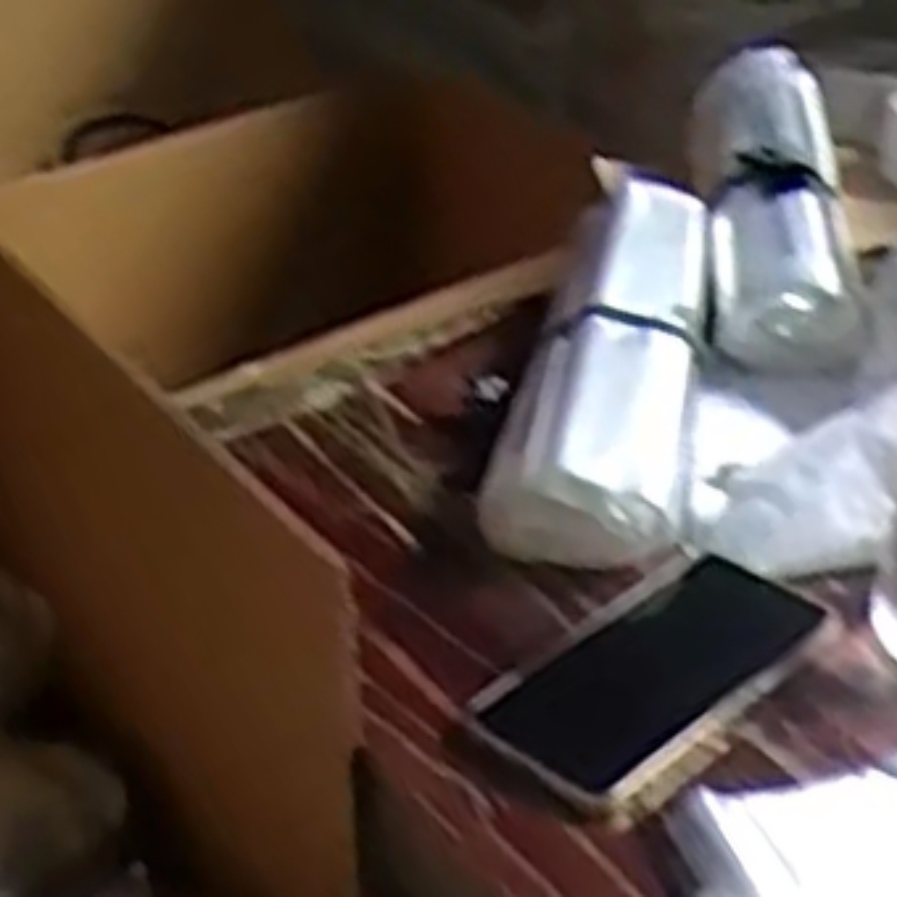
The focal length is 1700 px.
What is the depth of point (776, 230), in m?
0.978
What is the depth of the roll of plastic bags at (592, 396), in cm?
87.8
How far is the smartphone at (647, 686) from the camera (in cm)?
70.9
